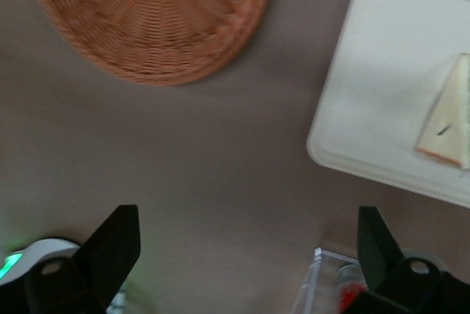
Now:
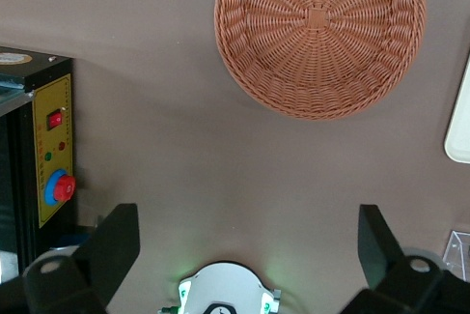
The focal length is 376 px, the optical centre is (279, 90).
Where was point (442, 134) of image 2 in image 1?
[306, 129]
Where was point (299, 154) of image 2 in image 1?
[144, 126]
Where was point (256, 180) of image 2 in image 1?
[96, 149]
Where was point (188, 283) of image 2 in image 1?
[18, 256]
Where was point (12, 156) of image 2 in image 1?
out of view
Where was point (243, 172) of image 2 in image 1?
[82, 138]
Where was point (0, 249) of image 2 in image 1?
out of view
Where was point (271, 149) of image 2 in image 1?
[112, 115]
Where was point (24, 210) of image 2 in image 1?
out of view
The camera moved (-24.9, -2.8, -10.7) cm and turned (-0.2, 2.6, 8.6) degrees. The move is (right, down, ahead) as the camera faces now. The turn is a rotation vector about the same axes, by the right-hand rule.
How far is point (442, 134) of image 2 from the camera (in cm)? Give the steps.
Same point in image 1: (306, 129)
Lens distortion: small
Corrected for the turn = (306, 129) rotated by (0.2, -2.6, -8.6) degrees = (294, 124)
Shift in x = 294 - 442 = -148 px
Pixels from centre = 294 - 279 = 15 px
Depth = (focal length * move right - pixels from centre * move ahead) / shift = (376 * (-24.9) - 15 * (-10.7)) / (-148) = (-9362.4 - (-160.5)) / (-148) = -9201.9 / (-148) = 62.2 cm
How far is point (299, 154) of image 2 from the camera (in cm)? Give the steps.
Same point in image 1: (144, 126)
Lens distortion: small
Corrected for the turn = (144, 126) rotated by (0.2, -2.6, -8.6) degrees = (132, 147)
Shift in x = 132 - 299 = -167 px
Pixels from centre = 132 - 279 = -147 px
Depth = (focal length * move right - pixels from centre * move ahead) / shift = (376 * (-24.9) - (-147) * (-10.7)) / (-167) = (-9362.4 - 1572.9) / (-167) = -10935.3 / (-167) = 65.5 cm
